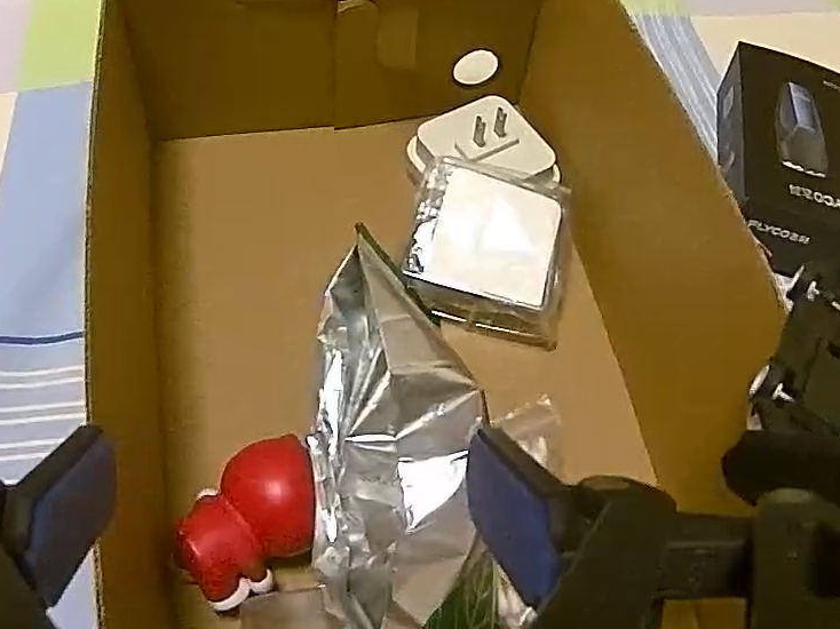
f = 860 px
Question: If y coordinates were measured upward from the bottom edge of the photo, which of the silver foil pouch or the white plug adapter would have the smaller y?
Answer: the silver foil pouch

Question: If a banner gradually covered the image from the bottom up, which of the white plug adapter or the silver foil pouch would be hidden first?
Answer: the silver foil pouch

